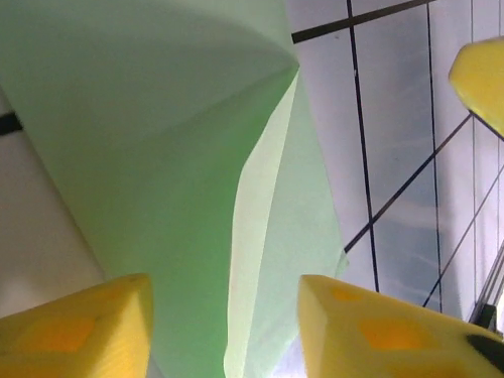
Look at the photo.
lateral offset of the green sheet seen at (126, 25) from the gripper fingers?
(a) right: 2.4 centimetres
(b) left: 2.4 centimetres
(b) left: 2.4 centimetres
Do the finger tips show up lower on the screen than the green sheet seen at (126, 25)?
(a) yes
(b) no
(a) yes
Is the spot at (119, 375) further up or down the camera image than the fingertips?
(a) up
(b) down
(b) down
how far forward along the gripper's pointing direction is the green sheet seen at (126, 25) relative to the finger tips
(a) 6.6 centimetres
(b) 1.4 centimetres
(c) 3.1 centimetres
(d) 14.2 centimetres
(c) 3.1 centimetres
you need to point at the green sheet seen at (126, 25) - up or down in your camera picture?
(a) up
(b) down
(a) up
